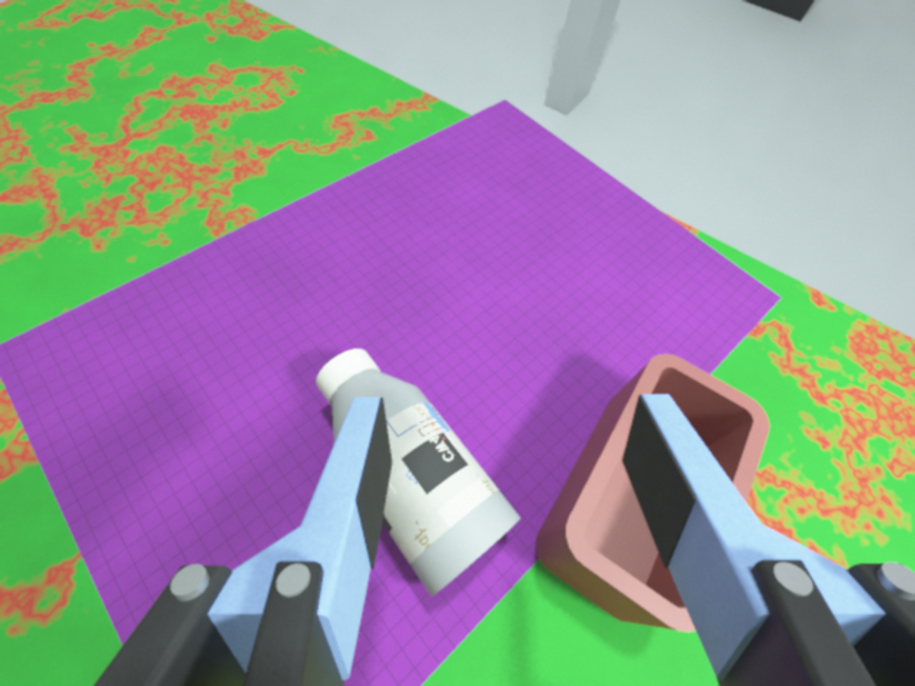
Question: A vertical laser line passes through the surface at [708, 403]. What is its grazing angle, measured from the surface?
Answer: 0°.

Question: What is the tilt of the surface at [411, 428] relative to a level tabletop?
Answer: 15°.

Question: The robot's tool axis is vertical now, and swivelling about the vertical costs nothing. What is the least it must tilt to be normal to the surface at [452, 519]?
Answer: 6°.

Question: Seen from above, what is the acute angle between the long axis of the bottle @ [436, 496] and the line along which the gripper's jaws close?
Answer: 52°.

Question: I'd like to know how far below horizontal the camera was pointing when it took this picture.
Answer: 60°.

